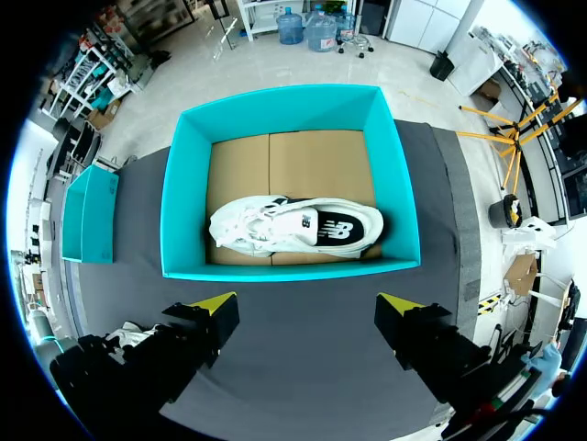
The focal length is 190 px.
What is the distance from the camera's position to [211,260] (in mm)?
359

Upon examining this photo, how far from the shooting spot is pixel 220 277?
0.732 feet

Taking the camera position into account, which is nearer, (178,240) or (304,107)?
(178,240)

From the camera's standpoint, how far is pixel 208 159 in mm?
380

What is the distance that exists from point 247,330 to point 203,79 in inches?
89.12

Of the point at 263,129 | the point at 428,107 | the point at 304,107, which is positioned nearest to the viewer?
the point at 304,107

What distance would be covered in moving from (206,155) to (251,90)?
4.583 ft

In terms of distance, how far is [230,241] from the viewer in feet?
0.88

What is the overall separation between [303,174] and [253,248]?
0.18 m

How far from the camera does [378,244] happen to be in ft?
1.16

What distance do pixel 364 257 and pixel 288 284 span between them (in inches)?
6.03

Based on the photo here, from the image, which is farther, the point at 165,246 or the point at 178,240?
the point at 178,240

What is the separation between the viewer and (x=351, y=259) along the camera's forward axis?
0.35 m

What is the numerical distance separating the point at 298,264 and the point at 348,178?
0.19 m

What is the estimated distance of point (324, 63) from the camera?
4.380 feet

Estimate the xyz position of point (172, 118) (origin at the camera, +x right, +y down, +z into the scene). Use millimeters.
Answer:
(-1324, -1056, 1318)

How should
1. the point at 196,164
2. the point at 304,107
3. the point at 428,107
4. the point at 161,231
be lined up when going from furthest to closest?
the point at 428,107 → the point at 196,164 → the point at 304,107 → the point at 161,231

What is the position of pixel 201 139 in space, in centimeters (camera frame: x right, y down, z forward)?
(-23.1, -18.8, 34.0)

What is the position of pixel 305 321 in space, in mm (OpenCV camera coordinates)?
(-5, 186, 346)

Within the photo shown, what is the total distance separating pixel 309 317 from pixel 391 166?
0.31 metres

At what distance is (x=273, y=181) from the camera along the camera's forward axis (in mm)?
376

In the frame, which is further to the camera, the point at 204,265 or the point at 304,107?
the point at 204,265

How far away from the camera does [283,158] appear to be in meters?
0.38
